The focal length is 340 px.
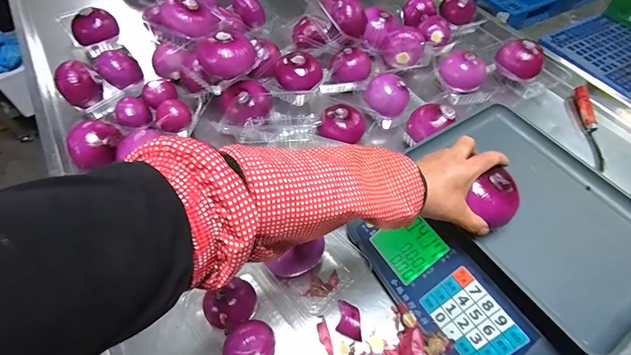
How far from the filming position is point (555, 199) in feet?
1.533

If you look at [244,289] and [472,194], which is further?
[244,289]

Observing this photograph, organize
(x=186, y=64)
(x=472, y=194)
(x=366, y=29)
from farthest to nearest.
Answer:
(x=366, y=29) > (x=186, y=64) > (x=472, y=194)

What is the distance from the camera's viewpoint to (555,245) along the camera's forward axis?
419 millimetres

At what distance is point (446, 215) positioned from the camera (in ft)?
1.257

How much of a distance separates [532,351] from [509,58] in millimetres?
635

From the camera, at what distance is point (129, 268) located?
18.7cm

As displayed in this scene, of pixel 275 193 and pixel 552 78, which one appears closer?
pixel 275 193

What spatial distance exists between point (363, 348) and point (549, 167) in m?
0.385

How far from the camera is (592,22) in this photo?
1957 millimetres

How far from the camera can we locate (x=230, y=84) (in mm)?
693

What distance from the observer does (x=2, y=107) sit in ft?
5.789

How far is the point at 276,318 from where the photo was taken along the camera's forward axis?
494 mm

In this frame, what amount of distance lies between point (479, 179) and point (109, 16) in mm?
953

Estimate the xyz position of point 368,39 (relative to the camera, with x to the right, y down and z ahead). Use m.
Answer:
(0.129, -0.330, 0.813)

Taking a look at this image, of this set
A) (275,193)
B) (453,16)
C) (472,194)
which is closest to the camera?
(275,193)

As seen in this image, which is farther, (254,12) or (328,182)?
(254,12)

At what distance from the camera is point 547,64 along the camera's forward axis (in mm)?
776

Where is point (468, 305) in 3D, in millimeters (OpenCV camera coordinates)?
(202, 169, 447)

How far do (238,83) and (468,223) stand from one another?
511 millimetres

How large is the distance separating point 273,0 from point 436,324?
110.2 centimetres

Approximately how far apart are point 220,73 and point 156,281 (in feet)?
1.782

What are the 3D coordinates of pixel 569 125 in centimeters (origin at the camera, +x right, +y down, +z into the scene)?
(55.0, -11.2, 73.3)
